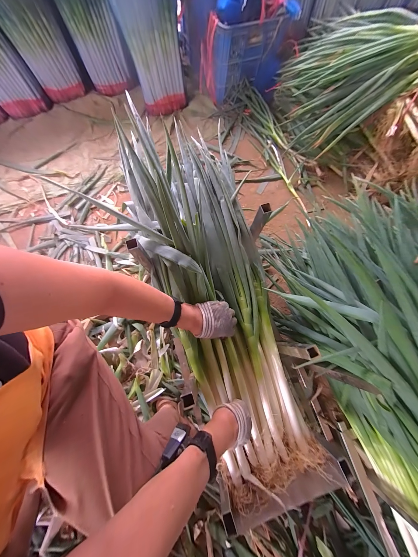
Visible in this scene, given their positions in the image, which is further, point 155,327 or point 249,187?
point 249,187

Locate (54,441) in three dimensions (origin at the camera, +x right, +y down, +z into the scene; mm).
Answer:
(-229, 242, 271)

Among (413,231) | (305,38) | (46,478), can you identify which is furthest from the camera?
(305,38)

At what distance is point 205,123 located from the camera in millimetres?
1120

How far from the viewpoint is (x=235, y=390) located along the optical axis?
0.466 meters

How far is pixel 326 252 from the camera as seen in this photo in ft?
1.493

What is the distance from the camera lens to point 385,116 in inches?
29.99

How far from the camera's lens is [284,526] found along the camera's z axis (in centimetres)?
52.0

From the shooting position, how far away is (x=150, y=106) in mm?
1087

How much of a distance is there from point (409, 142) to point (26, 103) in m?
1.922

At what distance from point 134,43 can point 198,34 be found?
18.37 inches

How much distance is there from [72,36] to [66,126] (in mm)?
401

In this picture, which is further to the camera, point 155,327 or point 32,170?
point 32,170

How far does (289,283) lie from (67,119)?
1.591 metres

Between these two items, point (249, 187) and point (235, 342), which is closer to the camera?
point (235, 342)

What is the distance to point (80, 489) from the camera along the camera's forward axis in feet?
0.861

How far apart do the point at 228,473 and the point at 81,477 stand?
0.336 metres

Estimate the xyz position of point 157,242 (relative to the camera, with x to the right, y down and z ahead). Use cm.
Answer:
(-12.9, -9.1, 46.0)

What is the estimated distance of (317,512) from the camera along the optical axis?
0.538 meters

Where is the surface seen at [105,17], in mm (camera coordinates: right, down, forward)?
(-468, -1181, 829)

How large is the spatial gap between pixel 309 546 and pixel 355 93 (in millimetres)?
1586

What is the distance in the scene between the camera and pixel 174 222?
431mm

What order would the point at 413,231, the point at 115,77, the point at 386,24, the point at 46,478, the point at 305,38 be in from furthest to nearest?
1. the point at 115,77
2. the point at 305,38
3. the point at 386,24
4. the point at 413,231
5. the point at 46,478
